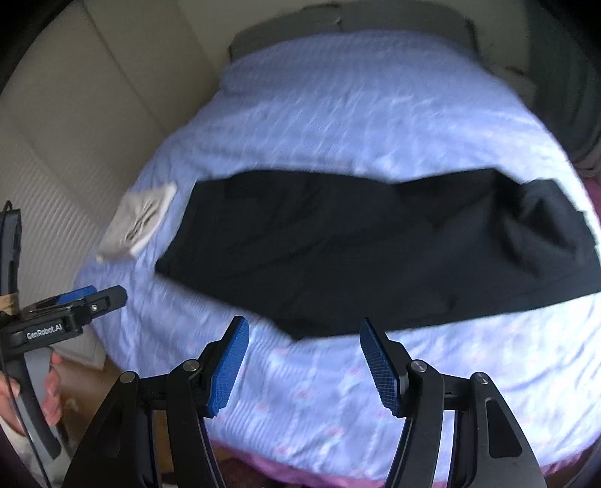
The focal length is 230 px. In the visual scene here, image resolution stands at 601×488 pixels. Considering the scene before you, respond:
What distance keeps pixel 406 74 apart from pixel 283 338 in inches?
36.20

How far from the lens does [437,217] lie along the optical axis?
0.292 m

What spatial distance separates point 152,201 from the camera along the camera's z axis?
0.520m

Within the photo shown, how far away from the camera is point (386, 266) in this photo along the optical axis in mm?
287

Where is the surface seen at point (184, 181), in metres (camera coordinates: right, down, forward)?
(-0.339, -0.220, 0.584)

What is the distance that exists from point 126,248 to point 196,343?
13.17 inches

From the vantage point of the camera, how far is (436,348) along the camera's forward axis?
0.723ft

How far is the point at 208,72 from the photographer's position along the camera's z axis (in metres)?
1.630

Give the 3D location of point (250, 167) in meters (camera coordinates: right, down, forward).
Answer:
(-0.115, -0.201, 0.487)

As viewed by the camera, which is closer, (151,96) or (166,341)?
(166,341)

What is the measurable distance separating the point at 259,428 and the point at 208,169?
0.597 meters

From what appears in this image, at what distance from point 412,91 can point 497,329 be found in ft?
2.150

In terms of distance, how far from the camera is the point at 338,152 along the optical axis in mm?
421

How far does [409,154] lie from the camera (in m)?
0.369

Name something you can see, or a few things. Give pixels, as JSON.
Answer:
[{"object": "grey headboard", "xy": [337, 27]}]

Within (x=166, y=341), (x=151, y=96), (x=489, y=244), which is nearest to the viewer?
(x=489, y=244)

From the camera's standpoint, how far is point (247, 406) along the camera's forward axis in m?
0.257

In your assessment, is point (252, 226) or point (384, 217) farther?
point (252, 226)
